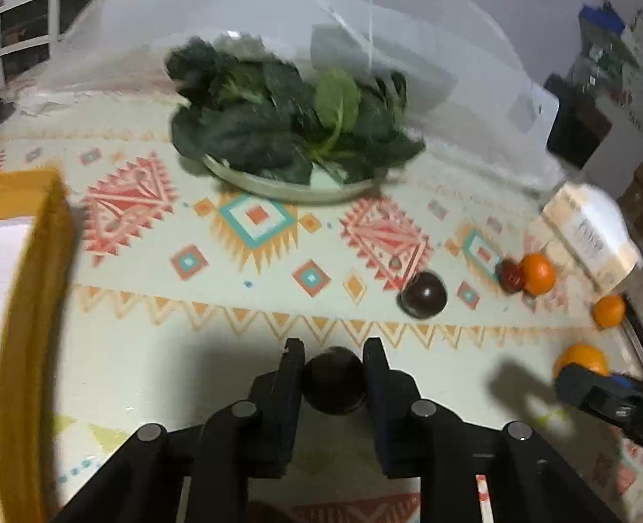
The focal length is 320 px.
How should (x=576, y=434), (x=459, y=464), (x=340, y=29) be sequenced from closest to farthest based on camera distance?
(x=459, y=464) < (x=576, y=434) < (x=340, y=29)

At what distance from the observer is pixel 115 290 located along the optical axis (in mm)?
144

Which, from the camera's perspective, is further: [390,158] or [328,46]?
[328,46]

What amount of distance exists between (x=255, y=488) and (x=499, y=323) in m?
0.189

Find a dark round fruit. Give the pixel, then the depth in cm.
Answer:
(334, 382), 11.6 cm

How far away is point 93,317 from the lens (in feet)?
0.429

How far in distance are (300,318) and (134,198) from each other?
0.450ft

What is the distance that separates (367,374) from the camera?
0.333 feet

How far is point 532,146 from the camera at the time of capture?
1.054 feet

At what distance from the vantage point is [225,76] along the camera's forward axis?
0.198 meters

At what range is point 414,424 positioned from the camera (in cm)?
7.3

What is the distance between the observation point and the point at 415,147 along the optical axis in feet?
0.726

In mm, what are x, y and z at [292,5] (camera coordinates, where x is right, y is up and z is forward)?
(-41, 330, 311)

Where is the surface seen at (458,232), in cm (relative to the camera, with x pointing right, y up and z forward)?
(11.7, 2.5, 25.3)

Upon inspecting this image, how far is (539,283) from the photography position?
21.0 centimetres

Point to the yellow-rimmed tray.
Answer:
[35, 307]

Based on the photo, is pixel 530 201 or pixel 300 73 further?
pixel 530 201

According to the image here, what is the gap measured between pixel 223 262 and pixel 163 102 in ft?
0.716

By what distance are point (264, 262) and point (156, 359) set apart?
8.2cm
